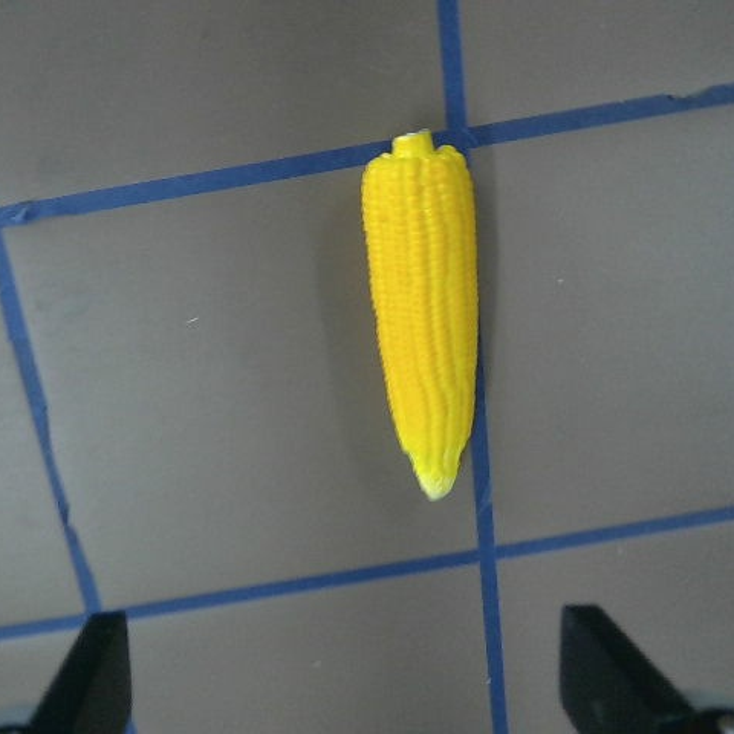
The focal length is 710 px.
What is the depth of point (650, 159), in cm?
35.6
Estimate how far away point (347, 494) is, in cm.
41.3
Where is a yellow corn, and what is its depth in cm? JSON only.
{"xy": [418, 199], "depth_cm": 31.3}
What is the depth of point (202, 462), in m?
0.402
